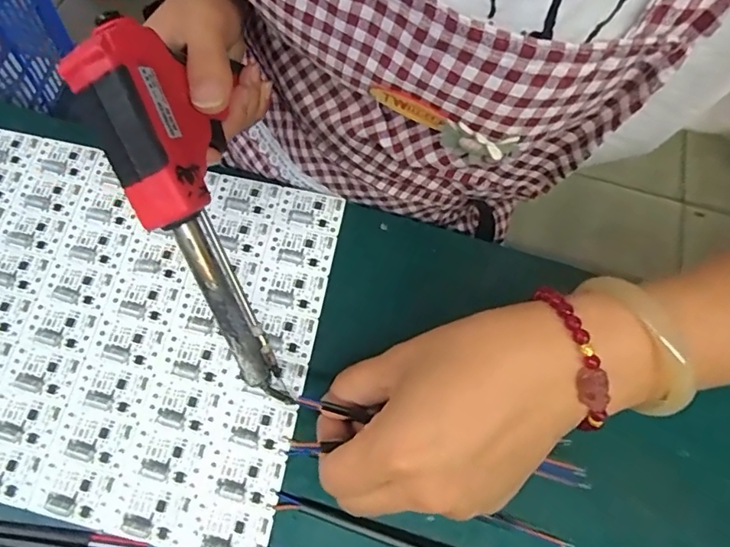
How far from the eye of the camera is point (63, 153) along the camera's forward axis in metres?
0.303

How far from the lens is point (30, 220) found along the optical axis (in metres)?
0.287

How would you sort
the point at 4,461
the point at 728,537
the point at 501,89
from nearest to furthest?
the point at 501,89 < the point at 4,461 < the point at 728,537

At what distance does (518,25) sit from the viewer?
19.9cm

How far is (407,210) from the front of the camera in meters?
0.392

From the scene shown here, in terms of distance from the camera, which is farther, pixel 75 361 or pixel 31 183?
pixel 31 183

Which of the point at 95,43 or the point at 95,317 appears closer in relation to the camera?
the point at 95,43

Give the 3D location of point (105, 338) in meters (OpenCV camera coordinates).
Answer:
(-0.145, 0.037, 0.271)

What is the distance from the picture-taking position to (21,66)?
915 millimetres

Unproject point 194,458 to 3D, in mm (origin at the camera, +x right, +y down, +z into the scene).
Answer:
(-88, 95, 257)

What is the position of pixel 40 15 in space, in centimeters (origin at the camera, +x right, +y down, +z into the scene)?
(-65.3, -52.0, 93.6)

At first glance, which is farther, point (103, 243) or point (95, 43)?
point (103, 243)

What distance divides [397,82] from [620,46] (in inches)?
3.44

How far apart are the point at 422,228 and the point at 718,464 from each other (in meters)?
0.190

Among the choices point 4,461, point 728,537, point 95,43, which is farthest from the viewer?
point 728,537

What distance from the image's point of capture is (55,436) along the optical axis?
251 mm

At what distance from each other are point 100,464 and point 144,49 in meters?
0.204

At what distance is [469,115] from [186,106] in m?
0.132

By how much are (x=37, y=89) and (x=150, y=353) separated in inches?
39.28

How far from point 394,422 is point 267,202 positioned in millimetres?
160

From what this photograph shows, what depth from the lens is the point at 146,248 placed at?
291 mm

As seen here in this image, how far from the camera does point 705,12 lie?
198 millimetres

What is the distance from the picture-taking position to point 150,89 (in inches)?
8.14
